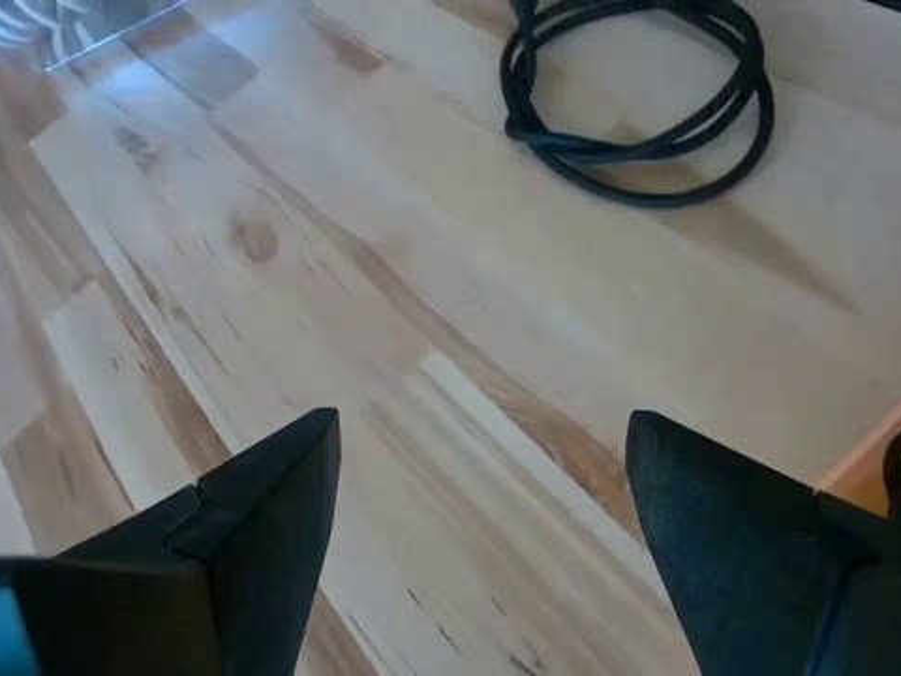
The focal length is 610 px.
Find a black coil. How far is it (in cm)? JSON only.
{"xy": [567, 151], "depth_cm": 24.7}
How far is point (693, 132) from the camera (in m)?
0.237
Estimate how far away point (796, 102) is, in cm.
23.9
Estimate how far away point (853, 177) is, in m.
0.219
